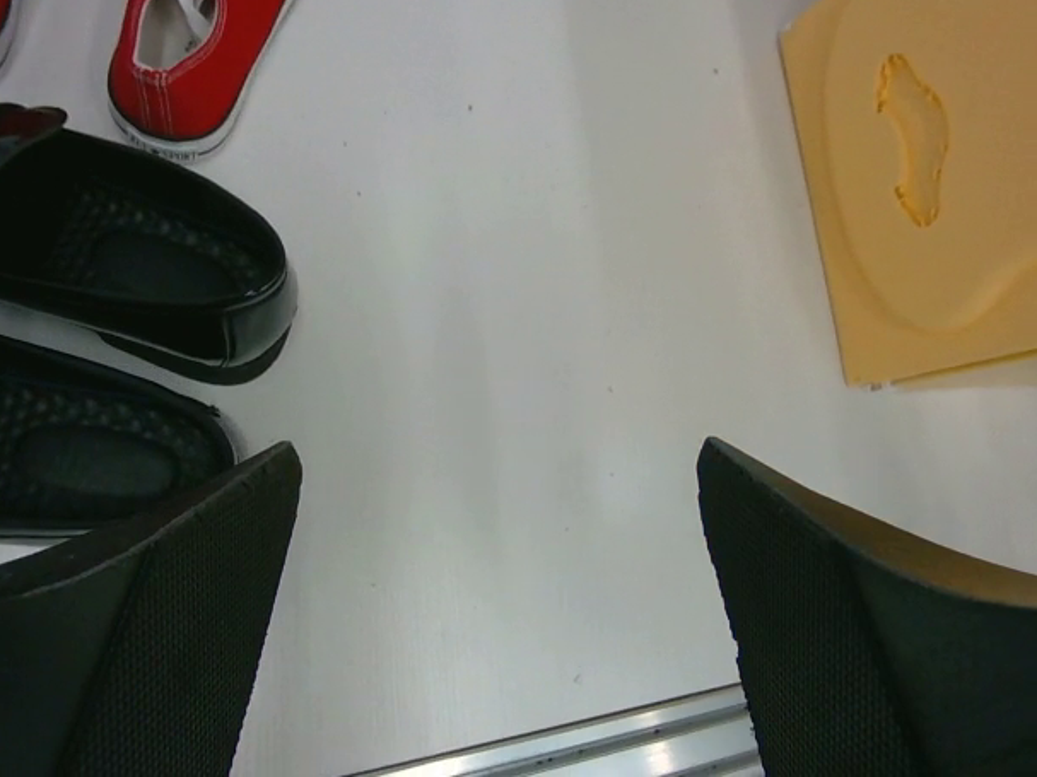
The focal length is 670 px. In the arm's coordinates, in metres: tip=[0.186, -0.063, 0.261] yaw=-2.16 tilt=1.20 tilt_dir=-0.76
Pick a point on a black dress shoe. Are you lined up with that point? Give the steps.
Black dress shoe: pixel (82, 229)
Where the gripper would land if it went straight down: (314, 522)
Error right in the image ≈ -0.126 m
Error up in the image ≈ 0.135 m
Image right, in the arm's axes = (cos(yaw), sin(yaw)) = (cos(-2.16), sin(-2.16)) = (-0.556, -0.831)
Image up, in the arm's axes = (-sin(yaw), cos(yaw)) = (0.831, -0.556)
Move = error right × image right + error up × image up = -0.126 × (-0.556, -0.831) + 0.135 × (0.831, -0.556) = (0.182, 0.030) m
Target = tip + move = (0.186, -0.063) + (0.182, 0.030) = (0.368, -0.033) m
Distance to move = √(0.182² + 0.030²) = 0.184 m
Lined up (within 0.02 m)? 0.184 ≥ 0.02, so no
